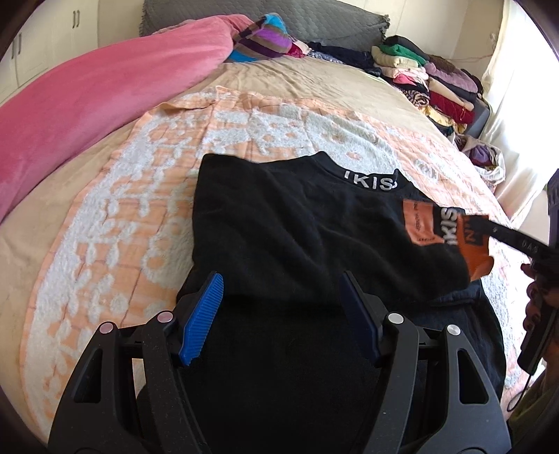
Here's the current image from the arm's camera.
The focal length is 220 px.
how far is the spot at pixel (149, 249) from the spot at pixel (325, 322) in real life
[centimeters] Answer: about 17.2 centimeters
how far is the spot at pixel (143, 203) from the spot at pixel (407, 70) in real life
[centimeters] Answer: about 175.4 centimeters
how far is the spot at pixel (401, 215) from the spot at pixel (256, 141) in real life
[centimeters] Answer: about 23.5 centimeters
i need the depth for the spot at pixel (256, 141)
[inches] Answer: about 12.5 inches
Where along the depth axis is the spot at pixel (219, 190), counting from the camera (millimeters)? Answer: about 198 millimeters
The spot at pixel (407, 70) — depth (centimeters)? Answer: about 105.6 centimeters
